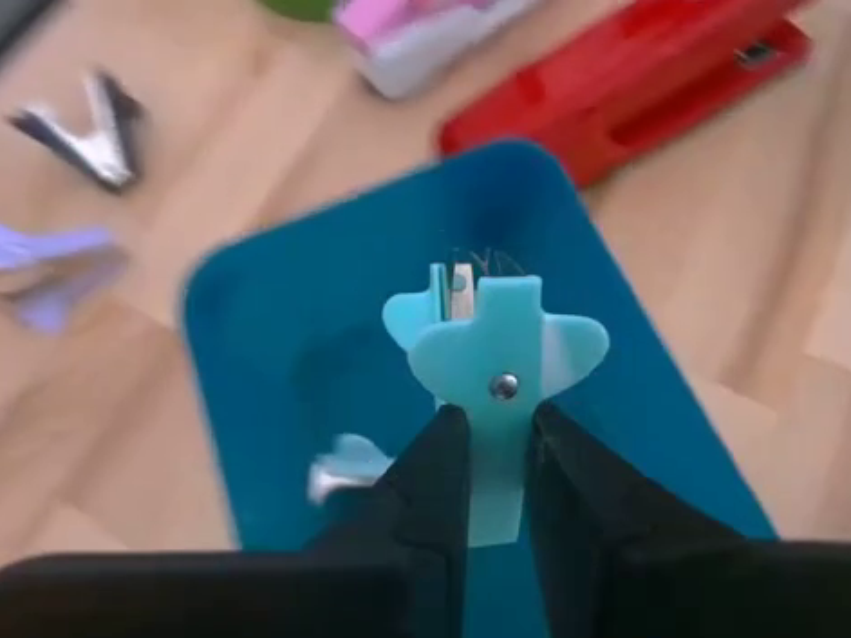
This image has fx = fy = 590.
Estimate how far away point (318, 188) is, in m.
0.27
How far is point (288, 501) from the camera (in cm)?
19.1
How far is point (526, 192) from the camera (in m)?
0.20
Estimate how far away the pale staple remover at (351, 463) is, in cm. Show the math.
Real span ≈ 3.0 cm
Edge pixels: (313, 502), (373, 442)
Span in pixels = √((373 − 313)² + (502 − 442)²) = 85 px
Depth = focal length × real span / span in pixels = 590 × 3.0 / 85 = 20.8 cm
